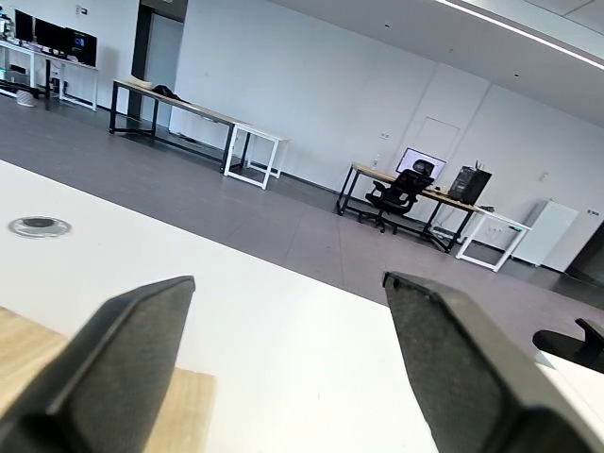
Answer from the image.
> Estimate the extra distance from the camera to the spot at (335, 416) compared with the spot at (99, 355). Give it in metres.
0.18 m
> I need the actual distance from the spot at (236, 380) to the spot at (440, 289), not the on-screen one. Give it in metres.
0.21 m
> Q: distance between the spot at (201, 266) and the spot at (253, 406)? Give it in metres.
0.19 m
> What's the range from the camera to the spot at (440, 289)? Give it in metres.
0.07 m
